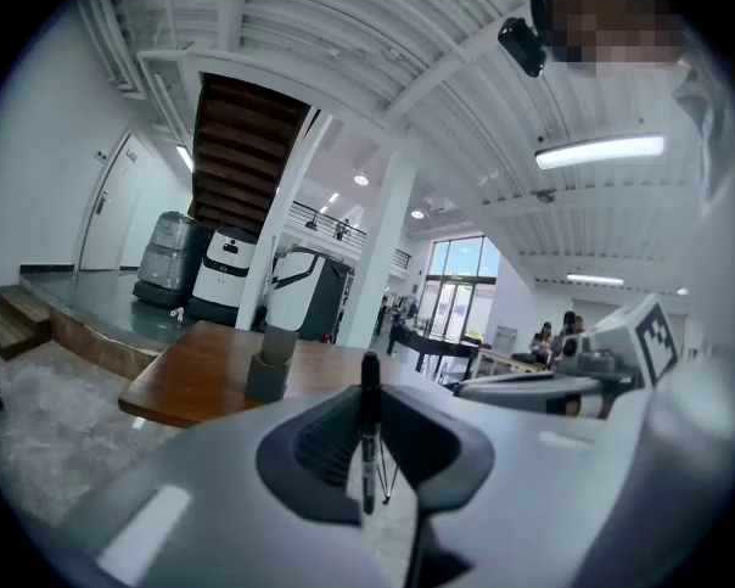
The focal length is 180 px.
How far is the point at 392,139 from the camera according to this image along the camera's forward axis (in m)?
1.47

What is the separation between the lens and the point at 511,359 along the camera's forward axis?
2.29 meters

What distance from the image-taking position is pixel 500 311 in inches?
197.10

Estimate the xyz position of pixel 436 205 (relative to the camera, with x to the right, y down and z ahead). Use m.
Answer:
(2.534, -3.269, 6.159)

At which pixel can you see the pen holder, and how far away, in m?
(270,371), 0.351 m

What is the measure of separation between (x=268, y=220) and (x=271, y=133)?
1.29 metres

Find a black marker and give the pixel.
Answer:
(370, 427)

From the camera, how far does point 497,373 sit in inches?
133.73

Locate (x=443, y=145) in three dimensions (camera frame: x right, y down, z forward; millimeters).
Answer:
(827, -1605, 1587)

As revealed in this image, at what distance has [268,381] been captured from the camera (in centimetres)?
34.9

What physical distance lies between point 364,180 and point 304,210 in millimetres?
2560

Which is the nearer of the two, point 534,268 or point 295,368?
point 295,368

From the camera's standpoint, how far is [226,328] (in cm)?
65.5

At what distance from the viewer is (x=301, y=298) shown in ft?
5.22

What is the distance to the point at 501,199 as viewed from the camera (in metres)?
2.03

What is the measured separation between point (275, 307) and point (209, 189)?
2.01 meters

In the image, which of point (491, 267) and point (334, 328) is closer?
point (334, 328)

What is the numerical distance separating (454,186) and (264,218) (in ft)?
8.63

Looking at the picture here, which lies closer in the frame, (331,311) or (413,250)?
(331,311)
